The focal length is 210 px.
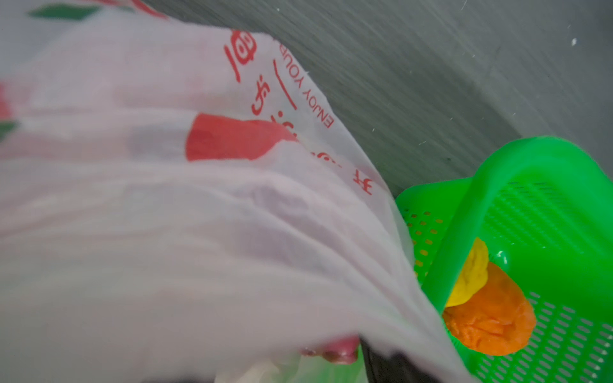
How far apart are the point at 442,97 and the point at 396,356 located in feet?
0.710

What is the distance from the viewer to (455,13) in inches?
7.64

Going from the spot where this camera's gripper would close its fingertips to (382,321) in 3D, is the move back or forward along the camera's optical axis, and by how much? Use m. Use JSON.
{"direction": "back", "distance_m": 0.019}

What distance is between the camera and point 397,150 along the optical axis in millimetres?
196

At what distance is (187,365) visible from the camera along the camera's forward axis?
0.070m

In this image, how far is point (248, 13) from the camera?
14.7 centimetres

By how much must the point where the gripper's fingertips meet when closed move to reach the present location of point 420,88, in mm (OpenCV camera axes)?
(111, -138, 99)

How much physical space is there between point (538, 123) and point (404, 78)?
186 mm

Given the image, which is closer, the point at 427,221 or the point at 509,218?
the point at 427,221

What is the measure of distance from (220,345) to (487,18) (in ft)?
1.050

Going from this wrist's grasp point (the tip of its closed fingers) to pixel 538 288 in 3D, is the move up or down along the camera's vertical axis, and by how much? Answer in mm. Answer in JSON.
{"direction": "down", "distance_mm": 50}

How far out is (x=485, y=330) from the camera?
18.0cm

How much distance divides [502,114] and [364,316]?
26.8cm

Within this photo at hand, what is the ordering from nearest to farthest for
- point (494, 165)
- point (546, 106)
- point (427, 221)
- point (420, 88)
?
1. point (494, 165)
2. point (427, 221)
3. point (420, 88)
4. point (546, 106)

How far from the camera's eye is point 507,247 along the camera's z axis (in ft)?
0.821

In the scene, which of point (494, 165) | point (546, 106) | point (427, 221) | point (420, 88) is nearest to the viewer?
point (494, 165)

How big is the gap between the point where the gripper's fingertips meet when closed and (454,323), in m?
0.184

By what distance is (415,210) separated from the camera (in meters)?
0.178

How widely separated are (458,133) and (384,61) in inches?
4.10

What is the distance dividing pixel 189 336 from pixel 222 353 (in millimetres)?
13

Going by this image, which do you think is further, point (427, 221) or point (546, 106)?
point (546, 106)

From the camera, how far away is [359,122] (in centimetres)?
18.2

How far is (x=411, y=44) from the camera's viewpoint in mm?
186

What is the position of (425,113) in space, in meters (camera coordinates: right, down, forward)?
(0.119, -0.069, 0.199)

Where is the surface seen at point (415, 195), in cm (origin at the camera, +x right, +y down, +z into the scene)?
(10.1, 0.2, 18.5)

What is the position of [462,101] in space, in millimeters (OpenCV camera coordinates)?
(161, -83, 210)

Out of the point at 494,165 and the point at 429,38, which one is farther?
the point at 429,38
